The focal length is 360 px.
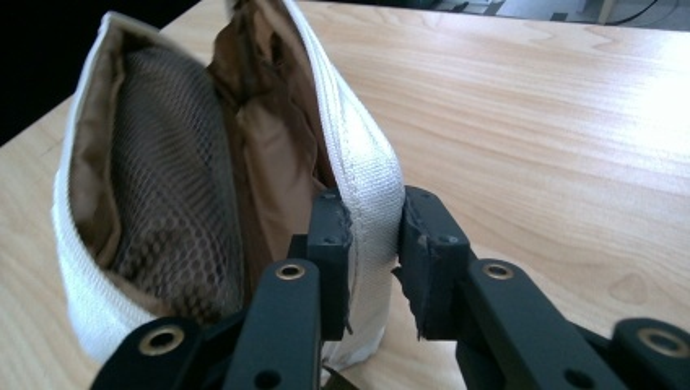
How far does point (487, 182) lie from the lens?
194mm

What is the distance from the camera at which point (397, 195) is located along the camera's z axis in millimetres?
94

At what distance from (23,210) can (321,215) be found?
12.67 inches

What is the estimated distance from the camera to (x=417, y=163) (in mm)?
214

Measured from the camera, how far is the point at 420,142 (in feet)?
0.735

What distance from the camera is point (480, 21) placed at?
286 mm

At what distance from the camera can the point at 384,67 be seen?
281 mm

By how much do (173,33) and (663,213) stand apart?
1.588 feet

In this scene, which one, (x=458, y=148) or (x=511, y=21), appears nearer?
(x=458, y=148)

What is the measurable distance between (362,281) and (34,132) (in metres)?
0.422

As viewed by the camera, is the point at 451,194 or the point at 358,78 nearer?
the point at 451,194

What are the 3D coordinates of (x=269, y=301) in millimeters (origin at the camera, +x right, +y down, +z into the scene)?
(-13, 19, 61)

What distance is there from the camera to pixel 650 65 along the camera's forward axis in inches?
8.47

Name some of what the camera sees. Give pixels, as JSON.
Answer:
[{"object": "mesh pocket", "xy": [171, 202]}]

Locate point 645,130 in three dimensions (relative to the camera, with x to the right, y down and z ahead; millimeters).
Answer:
(162, -34, 189)

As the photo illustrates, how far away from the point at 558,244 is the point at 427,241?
123 millimetres

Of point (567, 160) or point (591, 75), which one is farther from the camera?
point (591, 75)

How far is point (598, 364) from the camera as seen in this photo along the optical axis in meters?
0.049
